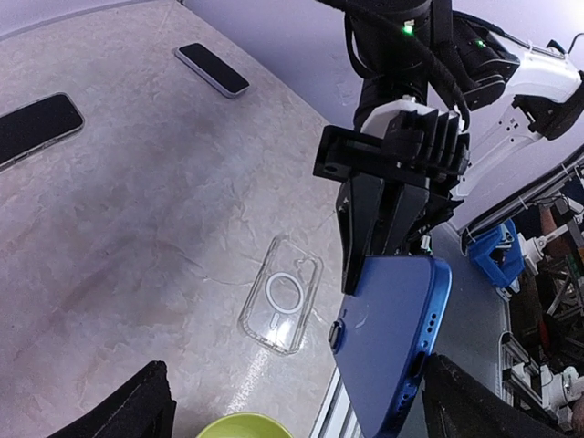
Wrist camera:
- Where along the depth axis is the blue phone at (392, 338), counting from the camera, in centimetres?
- Around 11.2 cm
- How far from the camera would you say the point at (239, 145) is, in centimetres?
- Around 49.3 cm
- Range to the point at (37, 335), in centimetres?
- Around 21.2 cm
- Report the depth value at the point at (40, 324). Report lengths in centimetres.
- Around 21.9 cm
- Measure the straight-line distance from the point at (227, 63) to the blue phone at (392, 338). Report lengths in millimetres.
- Around 634 mm
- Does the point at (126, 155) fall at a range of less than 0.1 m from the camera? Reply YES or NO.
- NO
